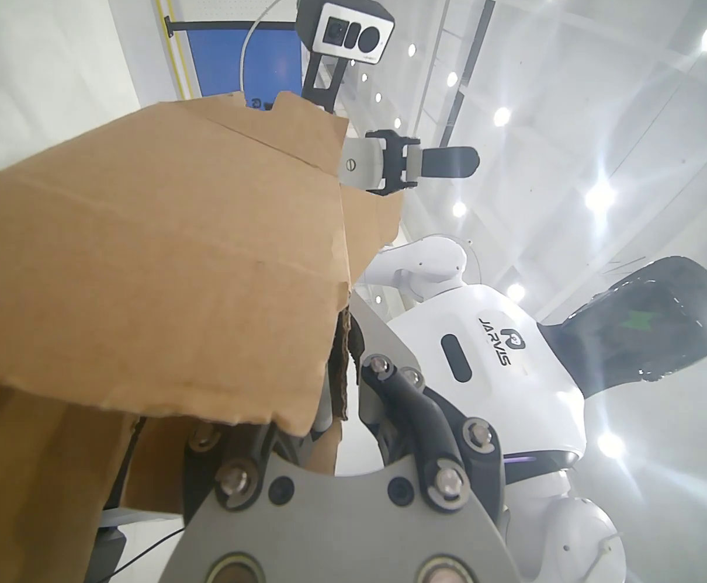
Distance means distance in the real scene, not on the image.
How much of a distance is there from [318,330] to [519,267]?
5.09 metres

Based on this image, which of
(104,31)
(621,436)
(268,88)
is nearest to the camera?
(104,31)

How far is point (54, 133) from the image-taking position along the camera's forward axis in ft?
0.84

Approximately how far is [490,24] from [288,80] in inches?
145.13

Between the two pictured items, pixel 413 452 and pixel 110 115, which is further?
pixel 110 115

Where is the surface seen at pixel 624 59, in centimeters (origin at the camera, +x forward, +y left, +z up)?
(282.5, -302.1, 258.4)

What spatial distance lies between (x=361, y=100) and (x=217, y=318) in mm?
8128

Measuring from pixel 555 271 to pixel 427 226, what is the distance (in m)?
2.44

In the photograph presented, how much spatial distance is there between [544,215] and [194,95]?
4.57 meters

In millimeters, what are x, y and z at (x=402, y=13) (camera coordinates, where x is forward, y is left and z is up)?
(5065, -936, 5282)

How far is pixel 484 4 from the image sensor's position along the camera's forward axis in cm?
384.1

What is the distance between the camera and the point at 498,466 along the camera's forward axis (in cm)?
6.7

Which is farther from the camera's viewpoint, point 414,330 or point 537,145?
point 537,145

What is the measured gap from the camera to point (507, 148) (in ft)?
14.09

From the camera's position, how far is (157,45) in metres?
1.88

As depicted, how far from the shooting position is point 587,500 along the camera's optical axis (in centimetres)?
33.2

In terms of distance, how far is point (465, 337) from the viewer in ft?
1.27

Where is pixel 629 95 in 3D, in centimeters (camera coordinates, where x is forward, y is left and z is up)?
(290.2, -309.9, 219.6)

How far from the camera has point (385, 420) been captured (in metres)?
0.08

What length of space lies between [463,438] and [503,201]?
5300mm

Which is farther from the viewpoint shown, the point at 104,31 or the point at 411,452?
the point at 104,31

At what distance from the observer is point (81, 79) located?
0.30 m

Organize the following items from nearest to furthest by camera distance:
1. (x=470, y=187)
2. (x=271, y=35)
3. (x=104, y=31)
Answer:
(x=104, y=31) → (x=271, y=35) → (x=470, y=187)
